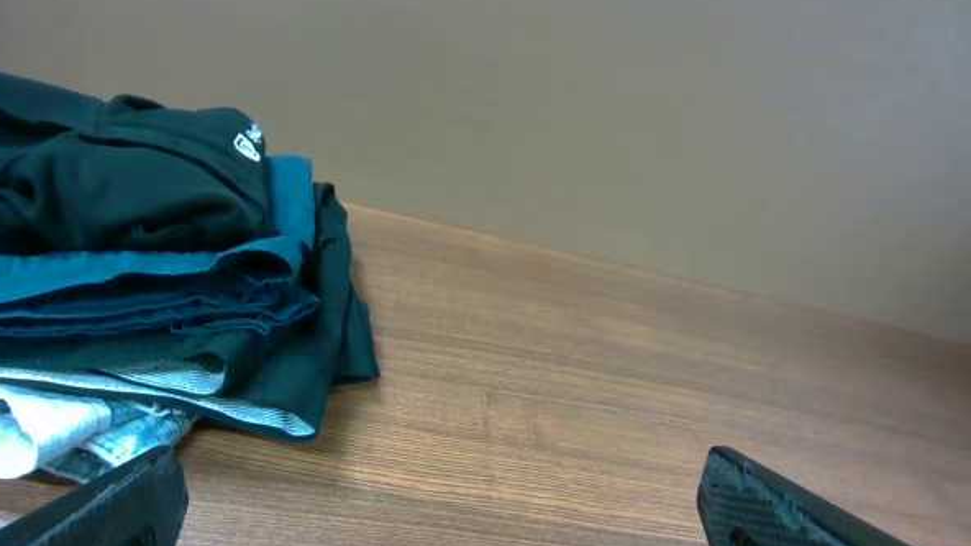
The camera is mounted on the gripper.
### Answer up or down. In the frame, which way is the black garment @ [61, 171] from the cloth @ [4, 430]?
up

### Would moving the black garment @ [61, 171] left or right bring it to the horizontal centre of the image?
right

### In the camera image, which side of the hand is the cloth @ [4, 430] on: right or left?
left

